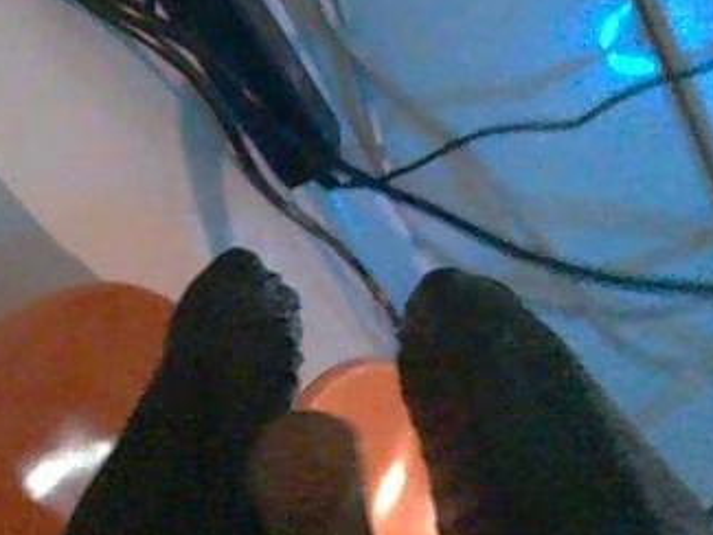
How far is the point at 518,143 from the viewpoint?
0.474 m

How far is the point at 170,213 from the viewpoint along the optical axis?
31.5cm

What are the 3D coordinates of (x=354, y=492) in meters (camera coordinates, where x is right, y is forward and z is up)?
(0.000, 0.074, -0.018)

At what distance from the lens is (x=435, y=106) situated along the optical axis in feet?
1.543

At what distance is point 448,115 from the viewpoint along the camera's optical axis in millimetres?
472

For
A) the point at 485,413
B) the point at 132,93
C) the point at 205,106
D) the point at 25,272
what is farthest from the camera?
the point at 205,106

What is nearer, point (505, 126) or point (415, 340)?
point (415, 340)

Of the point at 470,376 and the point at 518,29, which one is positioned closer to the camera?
the point at 470,376

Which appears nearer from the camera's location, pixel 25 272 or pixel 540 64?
pixel 25 272

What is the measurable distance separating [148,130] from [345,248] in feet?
0.567

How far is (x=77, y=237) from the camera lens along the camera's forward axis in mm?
244

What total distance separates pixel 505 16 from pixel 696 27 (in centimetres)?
9.0

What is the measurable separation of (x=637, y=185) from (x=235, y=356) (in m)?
0.428

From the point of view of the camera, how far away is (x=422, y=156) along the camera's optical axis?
48.0cm

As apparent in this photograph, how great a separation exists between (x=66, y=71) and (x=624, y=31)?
28.3 cm

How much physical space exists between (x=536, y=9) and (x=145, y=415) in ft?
1.352

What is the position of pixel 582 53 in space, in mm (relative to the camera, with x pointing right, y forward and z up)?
(112, 452, 107)

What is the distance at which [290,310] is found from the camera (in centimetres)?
9.7

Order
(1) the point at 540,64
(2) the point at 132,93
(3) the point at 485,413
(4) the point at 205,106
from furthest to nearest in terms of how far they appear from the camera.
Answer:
(1) the point at 540,64 > (4) the point at 205,106 > (2) the point at 132,93 > (3) the point at 485,413

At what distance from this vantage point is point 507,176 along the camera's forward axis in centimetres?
48.2

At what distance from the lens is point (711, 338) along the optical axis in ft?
1.702

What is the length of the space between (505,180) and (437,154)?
3.9 centimetres

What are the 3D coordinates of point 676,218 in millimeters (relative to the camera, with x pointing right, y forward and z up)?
(167, 484, 26)
